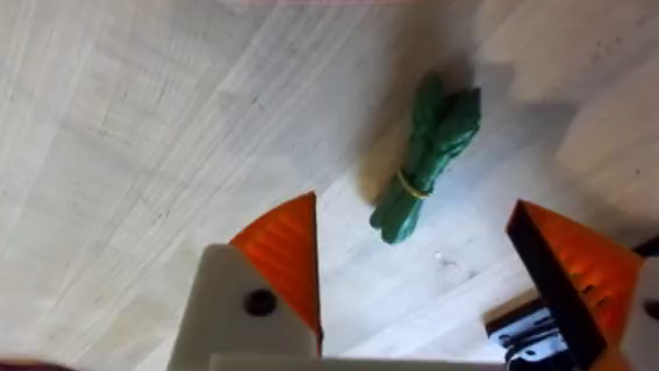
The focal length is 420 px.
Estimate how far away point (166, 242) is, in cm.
27.4
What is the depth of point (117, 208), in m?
0.258
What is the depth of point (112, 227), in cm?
26.8
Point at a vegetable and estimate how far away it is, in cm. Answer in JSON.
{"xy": [427, 157], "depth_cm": 19.8}
